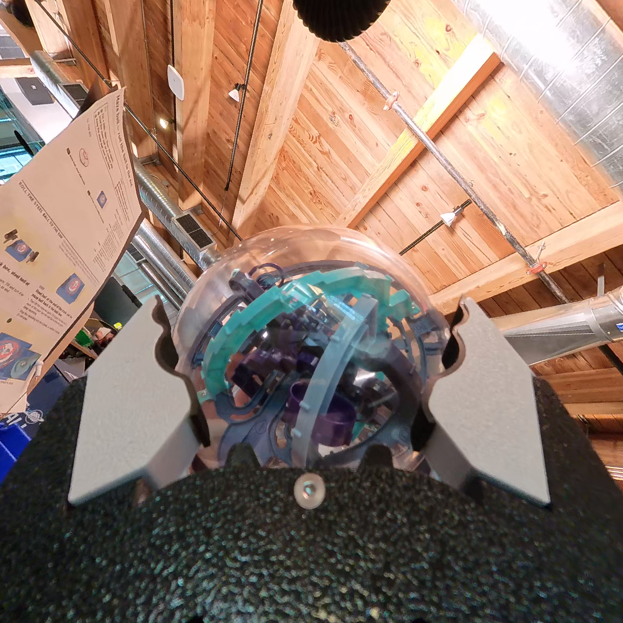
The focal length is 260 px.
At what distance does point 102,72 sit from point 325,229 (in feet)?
22.775

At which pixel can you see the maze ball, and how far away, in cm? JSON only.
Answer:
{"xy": [310, 354], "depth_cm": 11.1}

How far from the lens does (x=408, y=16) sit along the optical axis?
5.783 ft

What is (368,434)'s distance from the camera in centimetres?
11.5

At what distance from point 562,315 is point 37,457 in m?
2.091

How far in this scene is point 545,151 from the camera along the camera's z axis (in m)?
1.698

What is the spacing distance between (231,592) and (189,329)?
0.351 feet

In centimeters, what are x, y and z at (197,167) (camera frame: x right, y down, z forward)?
(-181.7, -229.2, 415.3)

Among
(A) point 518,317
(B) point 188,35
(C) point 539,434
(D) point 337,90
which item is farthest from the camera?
(B) point 188,35

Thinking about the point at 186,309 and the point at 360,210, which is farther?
the point at 360,210

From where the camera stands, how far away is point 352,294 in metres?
0.118

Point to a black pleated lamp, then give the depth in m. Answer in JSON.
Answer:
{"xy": [337, 17], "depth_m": 0.726}

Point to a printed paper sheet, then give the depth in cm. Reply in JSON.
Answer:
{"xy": [60, 236], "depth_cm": 36.4}

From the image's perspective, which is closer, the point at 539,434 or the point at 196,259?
the point at 539,434

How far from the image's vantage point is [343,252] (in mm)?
136

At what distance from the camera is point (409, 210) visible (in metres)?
2.483

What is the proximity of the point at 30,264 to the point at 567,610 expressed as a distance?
1.664 ft

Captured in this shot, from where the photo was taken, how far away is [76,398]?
72mm

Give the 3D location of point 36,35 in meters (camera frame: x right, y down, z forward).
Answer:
(-5.163, -5.175, 4.901)

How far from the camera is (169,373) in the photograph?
80 millimetres
